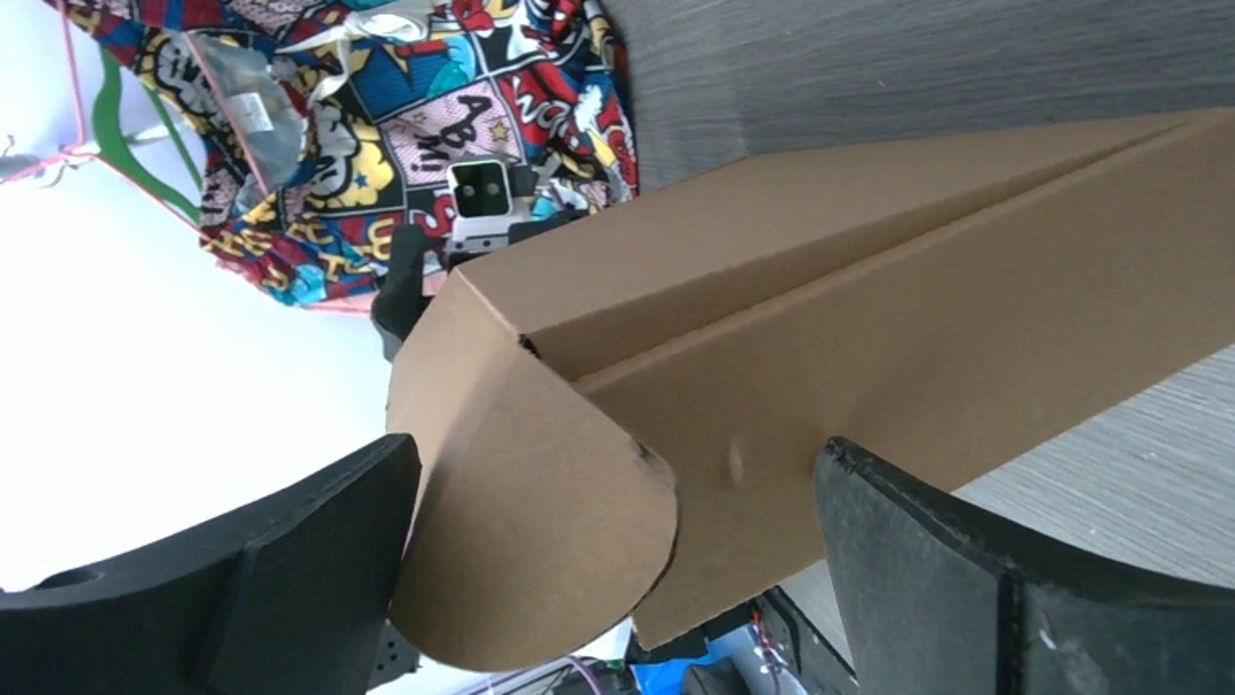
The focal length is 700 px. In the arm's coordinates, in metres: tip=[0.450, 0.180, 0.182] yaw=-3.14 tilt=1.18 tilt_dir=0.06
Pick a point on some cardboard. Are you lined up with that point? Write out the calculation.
Cardboard: at (921, 297)
Spot straight below the gripper: (1191, 238)
Error right in the picture ≈ 0.005 m, after correcting for the viewing angle (in raw pixels, the point is left of the landing spot)
Error up in the picture ≈ 0.024 m, after correcting for the viewing angle (in raw pixels, the point is below the landing spot)
Picture right, in the arm's axes = (cos(yaw), sin(yaw)) = (cos(-3.14), sin(-3.14)) = (-1.000, -0.002)
Picture up, in the arm's axes = (-sin(yaw), cos(yaw)) = (0.002, -1.000)
Move = error right × picture right + error up × picture up = 0.005 × (-1.000, -0.002) + 0.024 × (0.002, -1.000) = (-0.005, -0.024) m
New position = tip + move = (0.450, 0.180) + (-0.005, -0.024) = (0.445, 0.156) m
Length of the move = √((-0.005)² + (-0.024)²) = 0.025 m
Lined up (within 0.02 m)? 0.025 ≥ 0.02, so no
